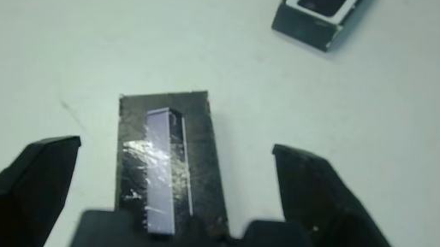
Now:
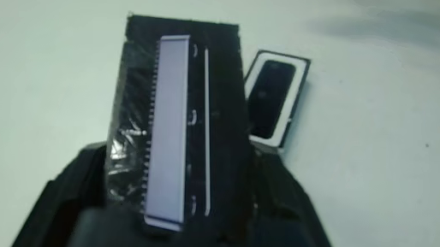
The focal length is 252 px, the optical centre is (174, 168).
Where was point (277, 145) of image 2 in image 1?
[338, 23]
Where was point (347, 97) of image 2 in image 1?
[410, 14]
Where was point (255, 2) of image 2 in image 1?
out of view
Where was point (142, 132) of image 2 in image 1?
moved
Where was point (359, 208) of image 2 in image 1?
[407, 104]
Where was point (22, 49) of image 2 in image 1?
out of view
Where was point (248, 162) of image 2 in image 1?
moved
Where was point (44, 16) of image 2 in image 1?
out of view
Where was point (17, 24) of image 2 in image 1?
out of view
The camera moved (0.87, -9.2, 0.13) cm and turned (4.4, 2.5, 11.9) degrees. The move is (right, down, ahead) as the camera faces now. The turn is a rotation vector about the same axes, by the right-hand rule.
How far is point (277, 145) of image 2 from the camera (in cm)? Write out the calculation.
Match in image 1: (338, 23)
Lens distortion: small
Corrected for the turn = (338, 23) rotated by (-4.4, -2.5, -11.9) degrees = (287, 24)
Parallax in y = 24 - 145 = -121 px
Pixels from centre = 24 - 168 = -144 px
Depth = (focal length * move down - pixels from centre * move ahead) / parallax = (252 * (-9.2) - (-144) * 0.13) / (-121) = (-2318.4 - (-18.72)) / (-121) = -2299.68 / (-121) = 19.0 cm
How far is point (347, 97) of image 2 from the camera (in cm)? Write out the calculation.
Match in image 1: (410, 14)
Lens distortion: too large to triangulate
Depth by eye ~ 23.3 cm
